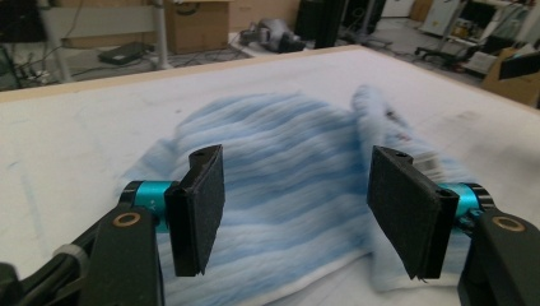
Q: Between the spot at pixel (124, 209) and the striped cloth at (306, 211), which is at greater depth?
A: striped cloth at (306, 211)
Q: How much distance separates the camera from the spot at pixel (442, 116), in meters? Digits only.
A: 0.405
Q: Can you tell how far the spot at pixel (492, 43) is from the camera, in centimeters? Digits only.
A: 299.3
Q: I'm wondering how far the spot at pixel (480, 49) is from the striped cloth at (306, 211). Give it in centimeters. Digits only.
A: 376.2
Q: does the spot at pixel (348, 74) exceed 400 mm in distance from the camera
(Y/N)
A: Y.
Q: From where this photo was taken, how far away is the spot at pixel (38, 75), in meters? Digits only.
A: 1.535
